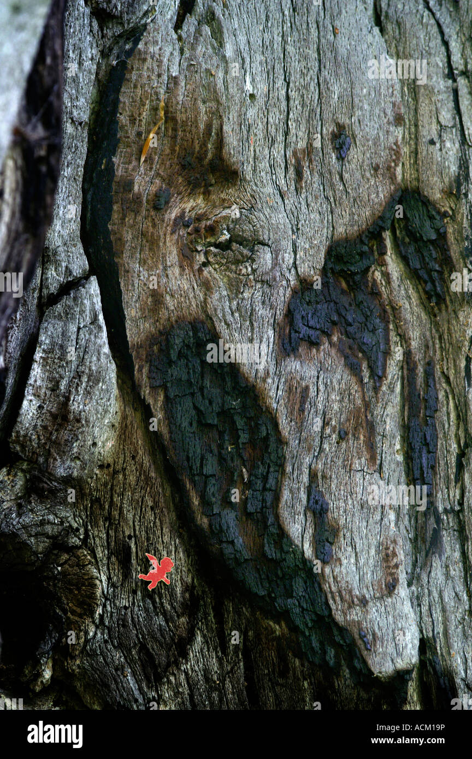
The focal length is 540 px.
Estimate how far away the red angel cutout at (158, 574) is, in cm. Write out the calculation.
Opposite edges: (156, 557), (149, 589)
Physical span ≈ 14.8 cm
Span in pixels = √((156 − 149)² + (589 − 557)²) = 33 px
Distance from the camera = focal length × physical span / span in pixels = 540 × 14.8 / 33 = 242.2 cm
